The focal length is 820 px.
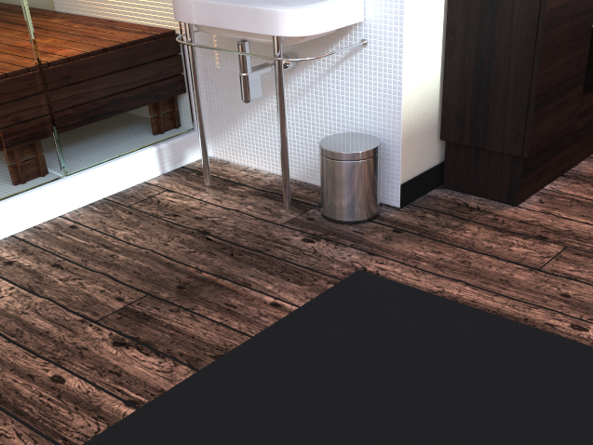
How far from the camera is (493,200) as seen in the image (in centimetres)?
314

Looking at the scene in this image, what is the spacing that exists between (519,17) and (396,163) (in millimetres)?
647

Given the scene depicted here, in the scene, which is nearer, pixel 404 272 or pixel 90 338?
pixel 90 338

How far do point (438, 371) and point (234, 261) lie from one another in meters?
1.98

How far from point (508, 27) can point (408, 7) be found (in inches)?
13.8

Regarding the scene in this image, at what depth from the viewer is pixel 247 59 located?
9.70 feet

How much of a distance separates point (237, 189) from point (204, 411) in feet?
8.49

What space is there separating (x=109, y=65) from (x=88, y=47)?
11 centimetres

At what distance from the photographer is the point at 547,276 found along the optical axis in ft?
8.49

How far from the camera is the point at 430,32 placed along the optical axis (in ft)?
9.65

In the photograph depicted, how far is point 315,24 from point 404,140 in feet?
1.83

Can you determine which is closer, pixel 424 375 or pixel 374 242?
pixel 424 375

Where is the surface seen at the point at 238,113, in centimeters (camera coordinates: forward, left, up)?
(348, 24, 45)

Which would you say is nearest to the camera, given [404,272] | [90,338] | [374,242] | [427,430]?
[427,430]

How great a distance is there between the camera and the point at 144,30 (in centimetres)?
331

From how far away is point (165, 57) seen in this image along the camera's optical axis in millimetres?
3421

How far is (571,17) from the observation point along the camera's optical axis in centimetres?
289

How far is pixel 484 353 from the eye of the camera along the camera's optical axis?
0.85 meters

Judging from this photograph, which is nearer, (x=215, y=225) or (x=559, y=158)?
(x=215, y=225)

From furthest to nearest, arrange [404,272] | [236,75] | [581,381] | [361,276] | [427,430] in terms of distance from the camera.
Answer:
1. [236,75]
2. [404,272]
3. [361,276]
4. [581,381]
5. [427,430]

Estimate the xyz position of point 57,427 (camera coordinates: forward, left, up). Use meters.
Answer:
(2.01, 0.59, -0.51)

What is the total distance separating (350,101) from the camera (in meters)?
3.07

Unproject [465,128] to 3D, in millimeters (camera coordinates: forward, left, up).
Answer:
(3086, -627, 347)
